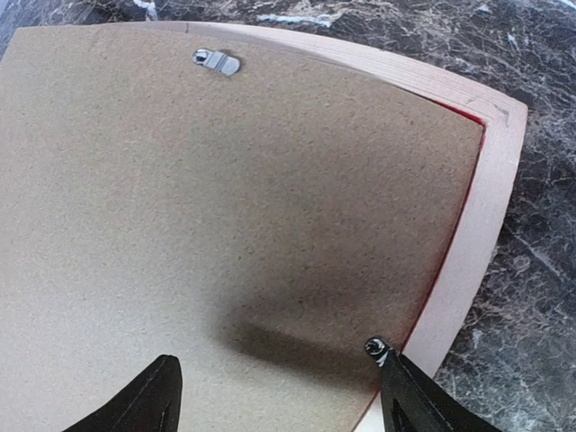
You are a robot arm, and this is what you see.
> sideways and vertical correction to aim the gripper at the brown backing board at 248,222?
0.01 m to the left; 0.04 m up
> How far forward until the jaws are level with the brown backing board at 248,222?
0.04 m
